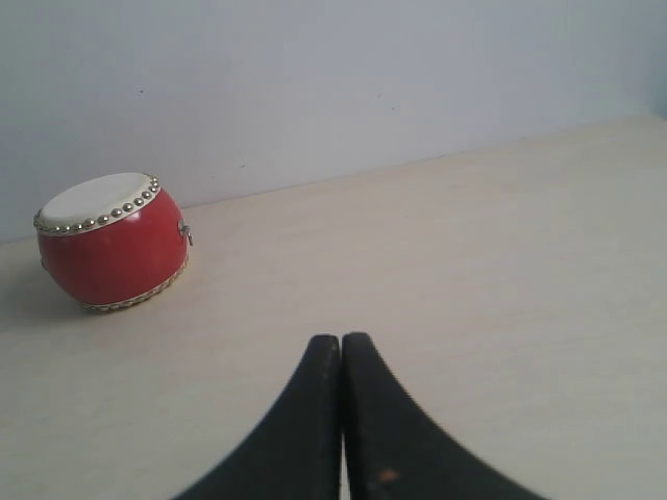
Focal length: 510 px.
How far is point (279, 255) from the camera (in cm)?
55.1
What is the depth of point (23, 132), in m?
0.65
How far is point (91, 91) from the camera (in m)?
0.63
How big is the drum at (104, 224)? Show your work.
True span: about 14.1 cm
Opposite edges: (84, 182), (142, 300)
Span in the image = sqrt((142 - 84)^2 + (300 - 182)^2) = 131 px
